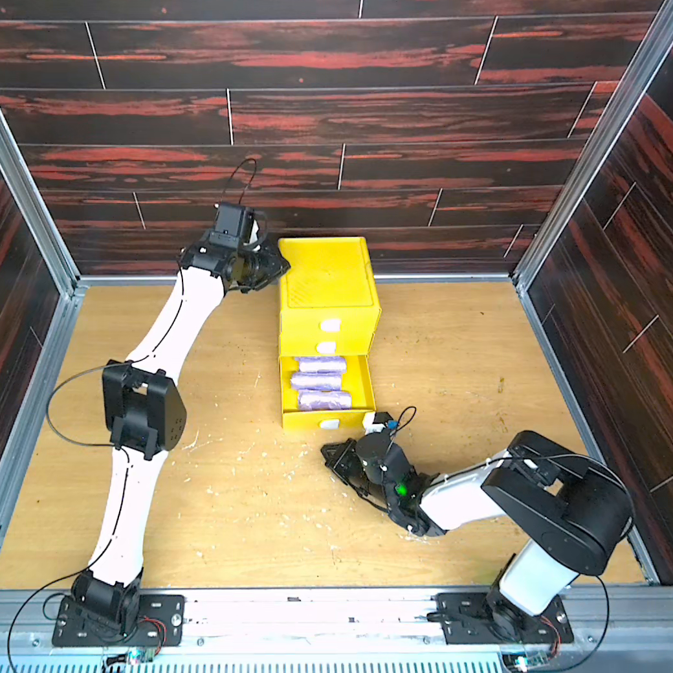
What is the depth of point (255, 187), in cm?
104.2
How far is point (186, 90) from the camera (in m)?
0.872
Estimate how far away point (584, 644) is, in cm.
73.2
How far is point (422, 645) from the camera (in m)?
0.732
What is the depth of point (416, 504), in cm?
67.9
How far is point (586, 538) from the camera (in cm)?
45.1
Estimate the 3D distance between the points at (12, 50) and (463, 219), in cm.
97.3
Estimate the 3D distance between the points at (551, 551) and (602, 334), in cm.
64.5
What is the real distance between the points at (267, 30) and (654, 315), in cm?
82.7
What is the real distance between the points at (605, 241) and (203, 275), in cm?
81.8
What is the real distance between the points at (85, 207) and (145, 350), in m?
0.621
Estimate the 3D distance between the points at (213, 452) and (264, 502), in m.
0.143
